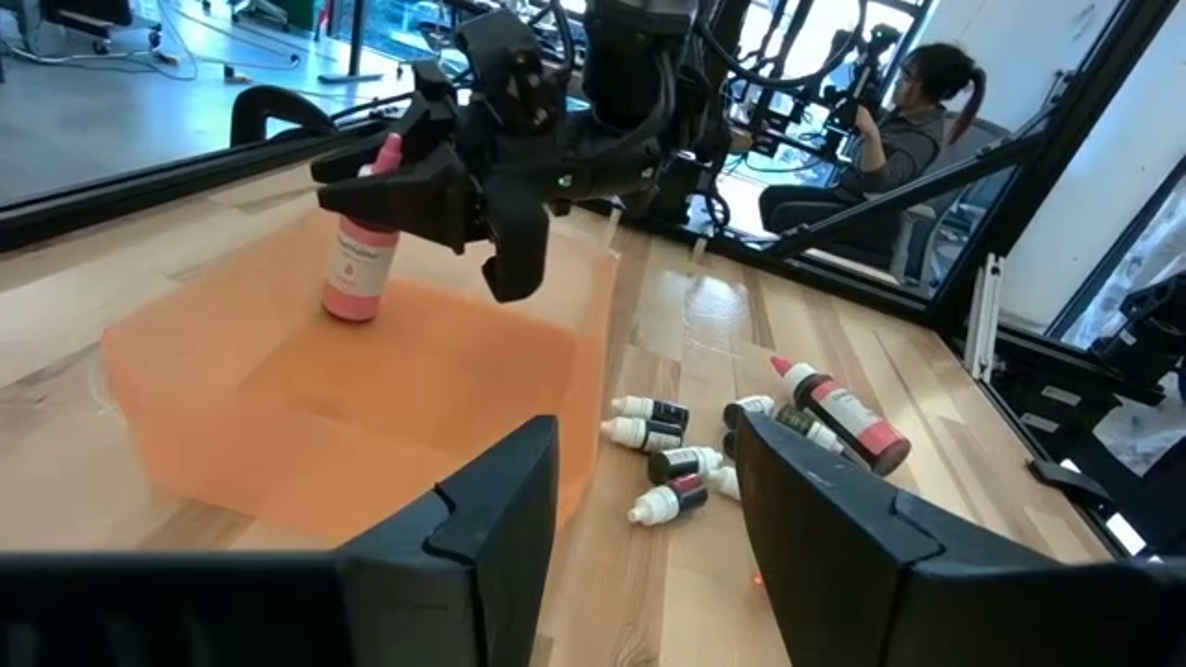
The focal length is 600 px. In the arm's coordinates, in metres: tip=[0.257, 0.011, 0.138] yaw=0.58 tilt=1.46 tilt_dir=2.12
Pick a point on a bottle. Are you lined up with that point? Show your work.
Bottle: at (358, 260)
Going straight down, the gripper lands: below the picture
Offset right in the picture: about -0.129 m
Offset up in the picture: about 0.246 m
Picture right, in the arm's axes = (cos(yaw), sin(yaw)) = (cos(0.58), sin(0.58)) = (0.836, 0.548)
Picture up, in the arm's axes = (-sin(yaw), cos(yaw)) = (-0.548, 0.836)
Move = offset right * picture right + offset up * picture up = -0.129 * (0.836, 0.548) + 0.246 * (-0.548, 0.836) = (-0.243, 0.135) m
New position = tip + move = (0.257, 0.011) + (-0.243, 0.135) = (0.014, 0.146) m
Distance to move = sqrt((-0.243)^2 + 0.135^2) = 0.278 m
Lined up (within 0.02 m)? 0.278 >= 0.02, so no
